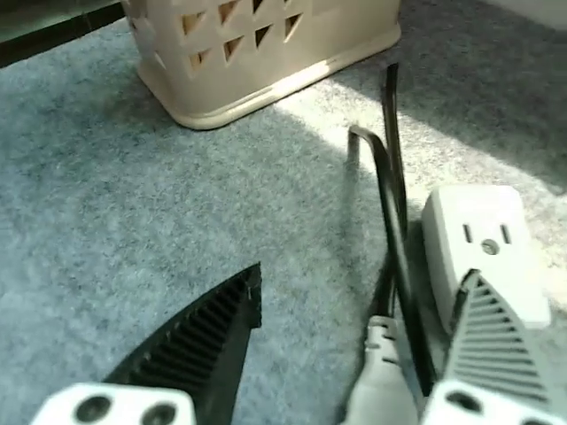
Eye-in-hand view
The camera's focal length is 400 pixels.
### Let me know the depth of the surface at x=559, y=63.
242 millimeters

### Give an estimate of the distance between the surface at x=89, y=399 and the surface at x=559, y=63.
292 millimeters

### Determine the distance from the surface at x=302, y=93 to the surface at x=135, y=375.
187 millimeters

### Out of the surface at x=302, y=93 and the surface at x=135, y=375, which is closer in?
the surface at x=135, y=375

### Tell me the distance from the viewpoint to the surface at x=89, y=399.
72 millimeters

